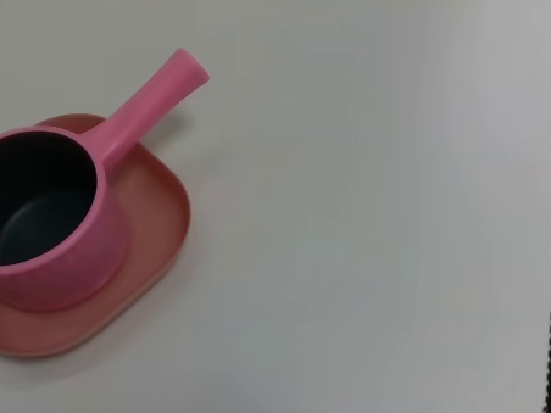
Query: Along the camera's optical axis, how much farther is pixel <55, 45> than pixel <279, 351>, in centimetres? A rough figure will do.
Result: About 13 centimetres further away.
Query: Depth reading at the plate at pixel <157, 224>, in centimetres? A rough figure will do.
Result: Depth: 41 centimetres.
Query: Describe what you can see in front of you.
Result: A pink pot with a dark interior and a straight pink handle sits on a reddish-pink tray or plate with rounded corners. Both are at the left and partly cut off by the edge of the view. The rest of the pale surface is mostly empty, with a small dark, jagged-edged object just visible at the lower right.
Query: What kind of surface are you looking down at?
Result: It is a smooth, plain, pale grey or whitish surface.
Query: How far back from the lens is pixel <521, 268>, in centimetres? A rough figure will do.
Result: Depth: 38 centimetres.
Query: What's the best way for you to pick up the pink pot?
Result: Grip it by its handle.
